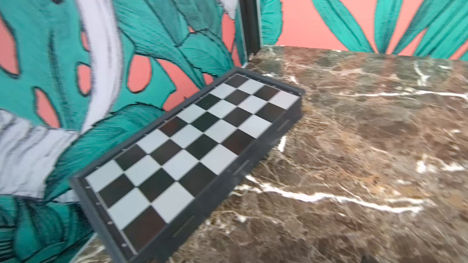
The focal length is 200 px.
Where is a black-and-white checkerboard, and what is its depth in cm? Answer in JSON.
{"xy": [145, 185], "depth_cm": 19.0}
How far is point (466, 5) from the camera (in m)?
0.308
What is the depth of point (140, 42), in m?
0.251
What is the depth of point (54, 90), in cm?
18.8
